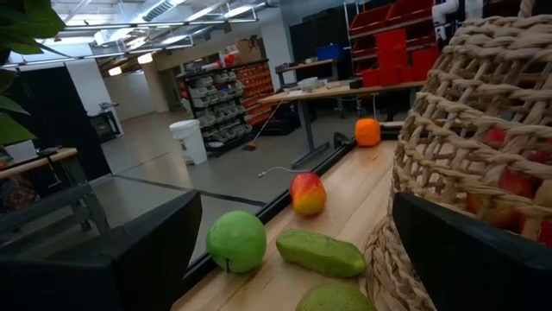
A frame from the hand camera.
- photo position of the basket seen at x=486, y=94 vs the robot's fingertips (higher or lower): Higher.
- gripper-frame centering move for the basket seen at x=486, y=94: Right 12.7 cm; up 3.2 cm.
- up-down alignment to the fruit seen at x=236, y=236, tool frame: Down 16.4 cm.
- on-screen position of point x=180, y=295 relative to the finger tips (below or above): Below.
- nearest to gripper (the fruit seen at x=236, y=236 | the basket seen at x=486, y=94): The basket.
